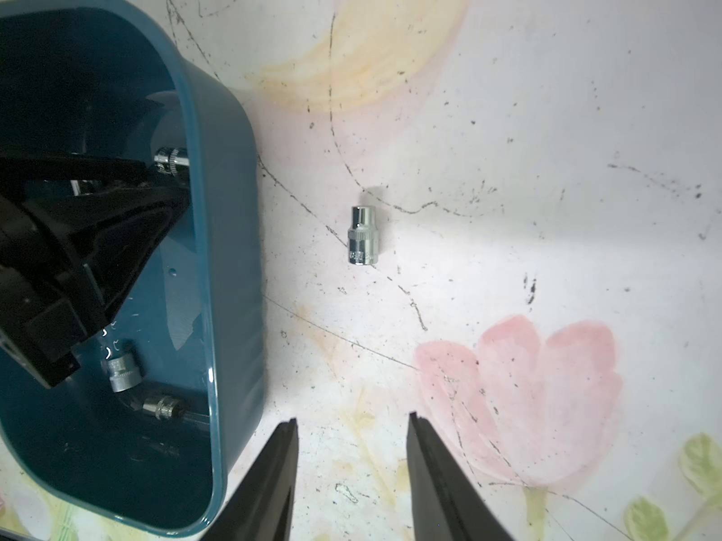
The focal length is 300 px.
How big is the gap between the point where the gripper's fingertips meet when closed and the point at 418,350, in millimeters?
94

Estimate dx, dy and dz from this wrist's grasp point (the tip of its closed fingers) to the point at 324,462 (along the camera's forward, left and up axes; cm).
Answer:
(12.0, 2.3, -7.7)

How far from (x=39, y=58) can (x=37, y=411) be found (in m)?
0.202

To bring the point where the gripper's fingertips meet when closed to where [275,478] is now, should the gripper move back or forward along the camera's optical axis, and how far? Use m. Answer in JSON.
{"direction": "back", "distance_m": 0.026}

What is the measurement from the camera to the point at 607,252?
5.97 inches

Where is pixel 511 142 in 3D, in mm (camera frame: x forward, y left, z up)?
(150, -73, 58)

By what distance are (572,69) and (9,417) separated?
0.363m

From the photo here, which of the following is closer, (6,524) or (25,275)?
(25,275)

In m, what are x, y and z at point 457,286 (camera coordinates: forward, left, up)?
(0.170, -0.053, -0.008)

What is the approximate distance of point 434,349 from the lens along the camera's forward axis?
180 mm

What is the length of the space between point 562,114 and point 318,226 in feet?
0.430

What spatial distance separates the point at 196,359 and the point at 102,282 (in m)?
0.092

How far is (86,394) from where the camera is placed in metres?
0.222

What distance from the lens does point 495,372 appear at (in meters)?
0.176

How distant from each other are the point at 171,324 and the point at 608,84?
284 mm

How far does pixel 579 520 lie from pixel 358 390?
5.67 inches

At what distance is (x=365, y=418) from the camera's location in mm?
200

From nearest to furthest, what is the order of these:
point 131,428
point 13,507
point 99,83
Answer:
1. point 99,83
2. point 131,428
3. point 13,507

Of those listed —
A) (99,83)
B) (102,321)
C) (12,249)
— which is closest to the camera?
(12,249)

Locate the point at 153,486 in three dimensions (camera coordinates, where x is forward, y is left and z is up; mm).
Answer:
(190, 133, -129)

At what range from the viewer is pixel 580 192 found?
0.149 metres

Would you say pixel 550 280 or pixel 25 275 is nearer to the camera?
pixel 25 275

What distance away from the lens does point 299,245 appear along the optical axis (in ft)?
0.604

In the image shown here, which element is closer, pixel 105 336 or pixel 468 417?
pixel 468 417

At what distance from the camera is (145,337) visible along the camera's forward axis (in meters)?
0.225

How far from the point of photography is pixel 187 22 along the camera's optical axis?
170mm

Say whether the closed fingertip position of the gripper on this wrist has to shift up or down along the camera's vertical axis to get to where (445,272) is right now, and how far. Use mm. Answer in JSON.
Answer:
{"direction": "up", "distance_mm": 48}
